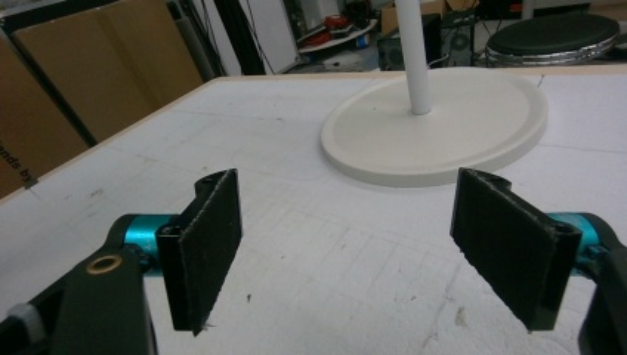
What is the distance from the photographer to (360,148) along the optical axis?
29.3 centimetres

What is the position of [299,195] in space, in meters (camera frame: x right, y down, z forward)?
(-0.012, 0.016, 0.282)

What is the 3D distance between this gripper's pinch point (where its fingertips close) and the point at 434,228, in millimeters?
124

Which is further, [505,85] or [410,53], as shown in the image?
[505,85]

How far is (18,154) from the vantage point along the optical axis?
156.6cm

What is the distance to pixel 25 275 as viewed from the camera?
0.304m

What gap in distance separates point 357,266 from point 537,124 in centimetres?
18.0

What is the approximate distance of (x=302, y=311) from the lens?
0.621 feet

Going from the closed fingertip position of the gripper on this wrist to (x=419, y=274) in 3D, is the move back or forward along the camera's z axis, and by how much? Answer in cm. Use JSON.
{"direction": "forward", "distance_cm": 7.4}

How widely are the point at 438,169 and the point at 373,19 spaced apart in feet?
9.766

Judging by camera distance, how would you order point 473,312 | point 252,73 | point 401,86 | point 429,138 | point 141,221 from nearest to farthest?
1. point 141,221
2. point 473,312
3. point 429,138
4. point 401,86
5. point 252,73

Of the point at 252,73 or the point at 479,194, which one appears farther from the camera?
the point at 252,73

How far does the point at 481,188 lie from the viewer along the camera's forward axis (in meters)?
0.088

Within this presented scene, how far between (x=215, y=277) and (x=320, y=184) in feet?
0.685

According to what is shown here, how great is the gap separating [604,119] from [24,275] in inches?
20.62

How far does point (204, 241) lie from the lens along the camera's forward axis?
0.250ft

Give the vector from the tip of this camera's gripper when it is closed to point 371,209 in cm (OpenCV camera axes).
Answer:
(3.5, 1.8, 12.9)

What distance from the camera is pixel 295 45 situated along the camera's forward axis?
8.989 feet

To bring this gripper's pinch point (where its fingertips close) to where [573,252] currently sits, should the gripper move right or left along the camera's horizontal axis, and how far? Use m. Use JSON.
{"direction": "right", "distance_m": 0.043}

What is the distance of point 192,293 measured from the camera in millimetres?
69

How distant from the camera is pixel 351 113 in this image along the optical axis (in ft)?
1.174

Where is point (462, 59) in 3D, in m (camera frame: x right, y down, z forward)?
(0.760, -0.597, 1.629)

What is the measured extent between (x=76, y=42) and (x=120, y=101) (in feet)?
1.135

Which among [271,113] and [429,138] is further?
[271,113]

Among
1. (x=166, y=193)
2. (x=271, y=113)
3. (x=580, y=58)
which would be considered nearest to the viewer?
(x=166, y=193)

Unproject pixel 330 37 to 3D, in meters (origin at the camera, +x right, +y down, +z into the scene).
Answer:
(0.156, -1.243, 2.860)

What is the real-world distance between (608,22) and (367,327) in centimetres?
114.9
